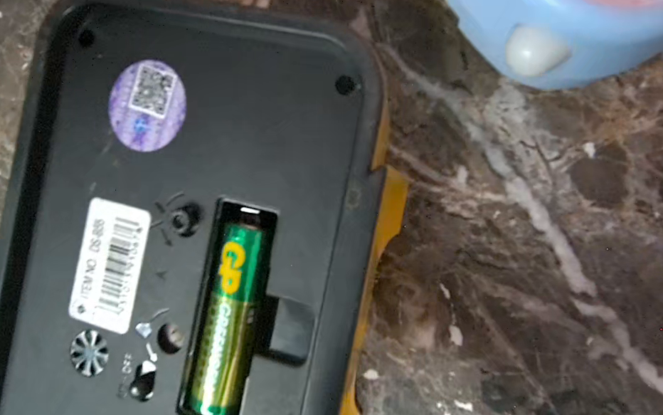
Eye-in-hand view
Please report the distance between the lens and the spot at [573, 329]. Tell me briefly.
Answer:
Measured from the camera, the spot at [573, 329] is 144 mm away.
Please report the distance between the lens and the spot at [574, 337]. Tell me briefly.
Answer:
Measured from the camera, the spot at [574, 337] is 144 mm away.
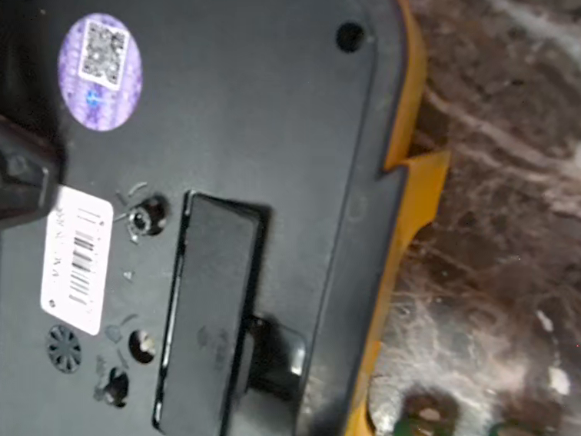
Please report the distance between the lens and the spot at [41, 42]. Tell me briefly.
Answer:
Measured from the camera, the spot at [41, 42] is 110 mm away.
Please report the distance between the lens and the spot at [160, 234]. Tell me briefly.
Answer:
Measured from the camera, the spot at [160, 234] is 110 mm away.
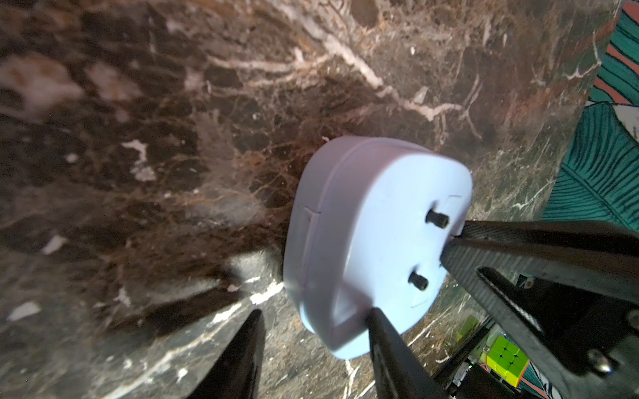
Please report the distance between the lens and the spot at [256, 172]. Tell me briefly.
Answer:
Measured from the camera, the spot at [256, 172] is 91 mm away.
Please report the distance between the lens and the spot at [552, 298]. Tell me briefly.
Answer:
Measured from the camera, the spot at [552, 298] is 123 mm away.
